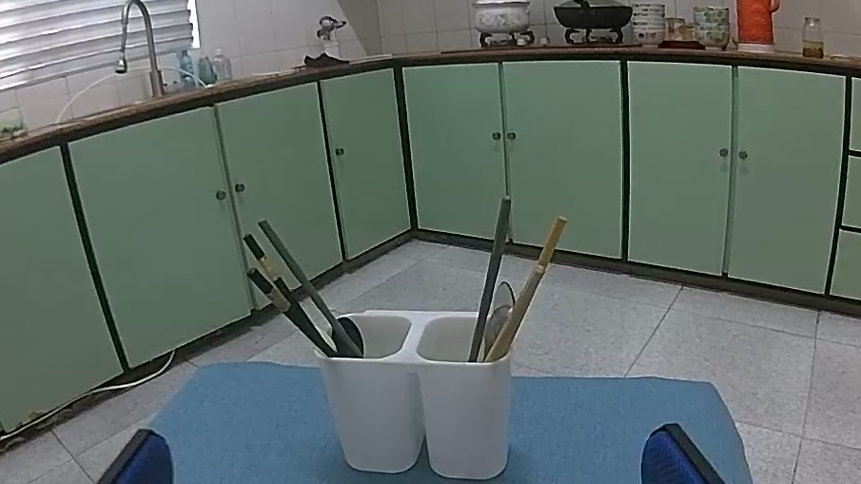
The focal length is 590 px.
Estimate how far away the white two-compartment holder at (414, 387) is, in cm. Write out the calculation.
Real size ≈ 14.4 cm
Edge pixels: (326, 390), (509, 397)
Size in the image = √((509 - 326)² + (397 - 390)²) = 183 px
Depth = focal length × real size / size in the image = 590 × 14.4 / 183 = 46.4 cm
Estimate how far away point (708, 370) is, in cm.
138.1
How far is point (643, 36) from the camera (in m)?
1.715
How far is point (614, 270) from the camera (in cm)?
201.9
